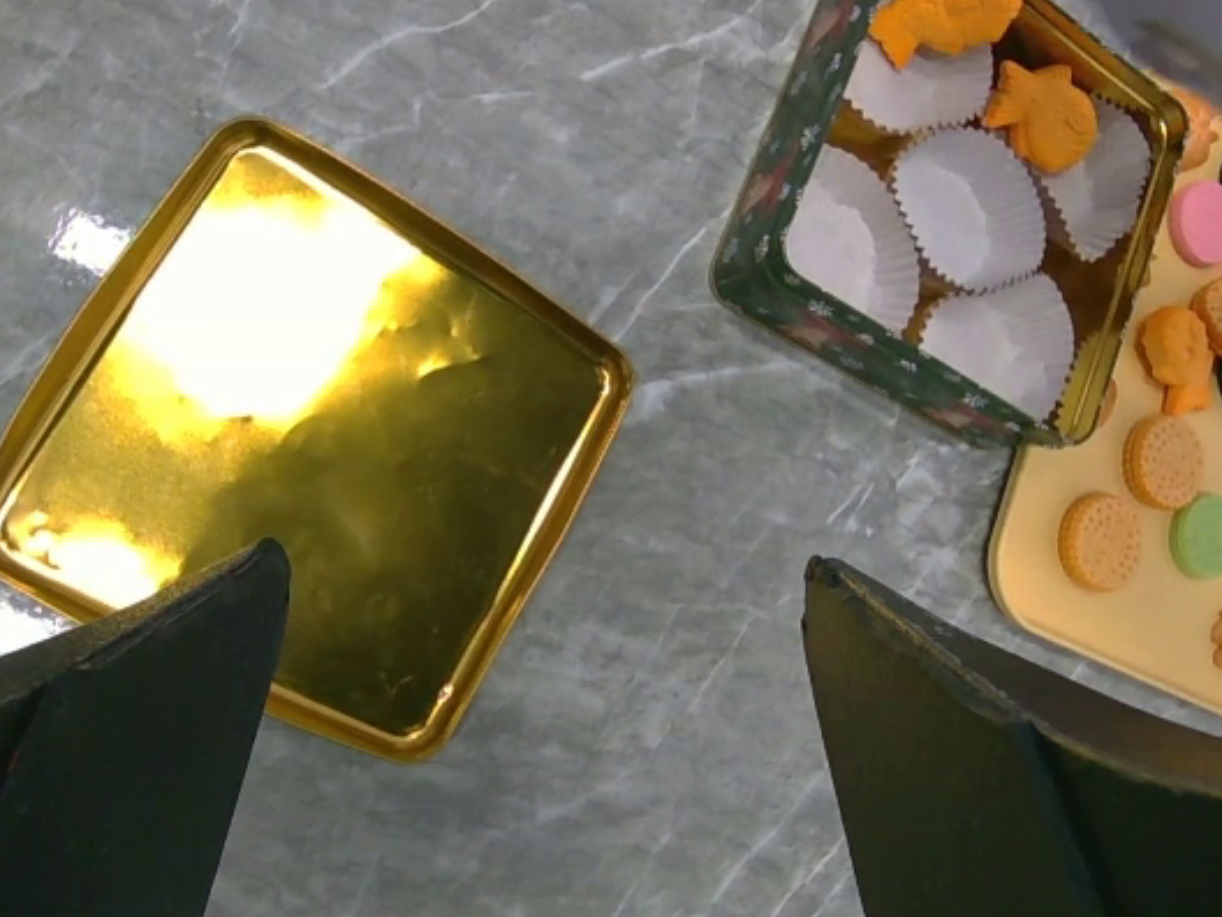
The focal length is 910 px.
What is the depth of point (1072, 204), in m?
0.419
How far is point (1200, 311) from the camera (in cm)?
46.4
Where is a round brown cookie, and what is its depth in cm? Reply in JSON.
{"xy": [1102, 526], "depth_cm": 43.6}
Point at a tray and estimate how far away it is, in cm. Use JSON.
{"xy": [306, 367], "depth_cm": 32.4}
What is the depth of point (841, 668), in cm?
12.7
